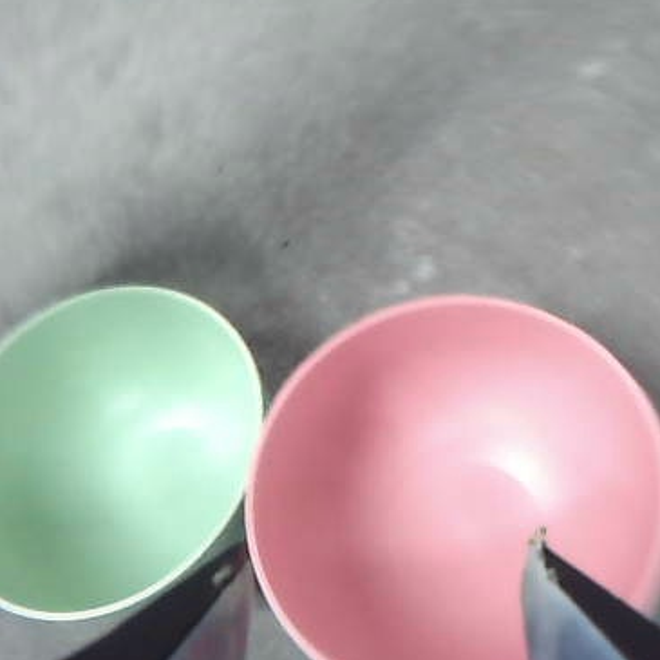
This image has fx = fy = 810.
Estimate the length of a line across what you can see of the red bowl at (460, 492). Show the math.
Real span ≈ 14.8 cm
Opposite edges: (293, 635), (620, 367)
Span in pixels = sqrt((620 - 293)^2 + (635 - 367)^2) = 423 px
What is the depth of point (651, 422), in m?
0.282
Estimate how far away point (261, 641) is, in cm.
37.0
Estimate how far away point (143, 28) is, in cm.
53.9
